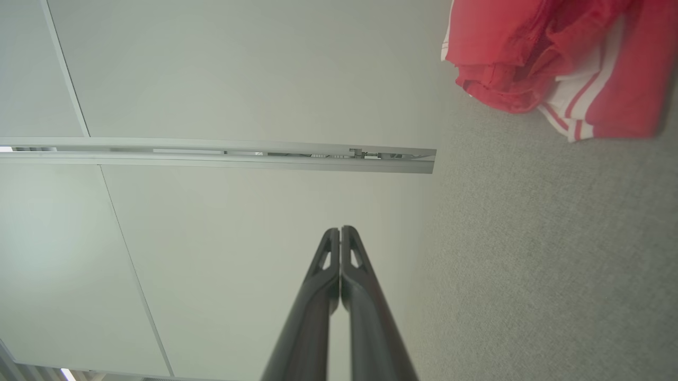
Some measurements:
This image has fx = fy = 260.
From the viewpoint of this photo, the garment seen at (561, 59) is 14.7 cm away.
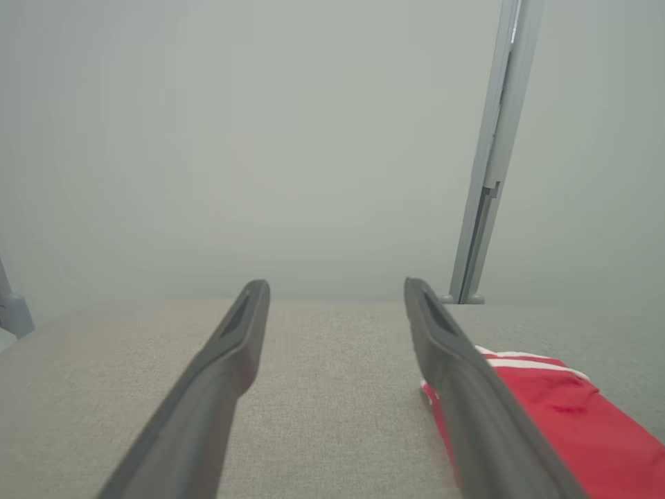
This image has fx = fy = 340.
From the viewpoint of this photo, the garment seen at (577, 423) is 23.3 cm away.
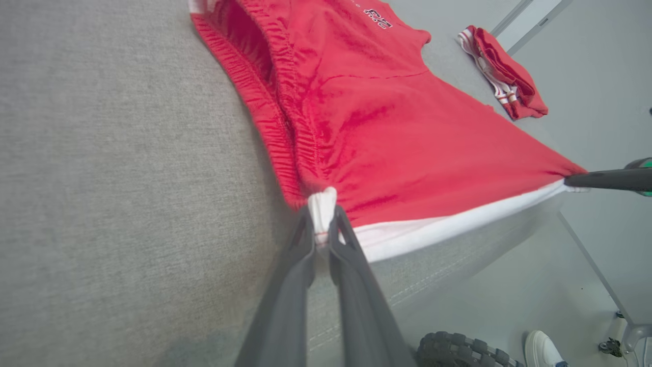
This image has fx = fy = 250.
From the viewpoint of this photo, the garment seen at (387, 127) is 18.7 cm away.
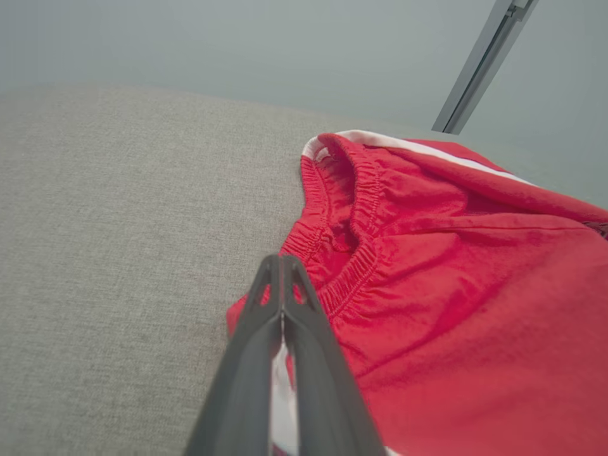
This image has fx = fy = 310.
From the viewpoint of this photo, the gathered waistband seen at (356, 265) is 16.4 cm away.
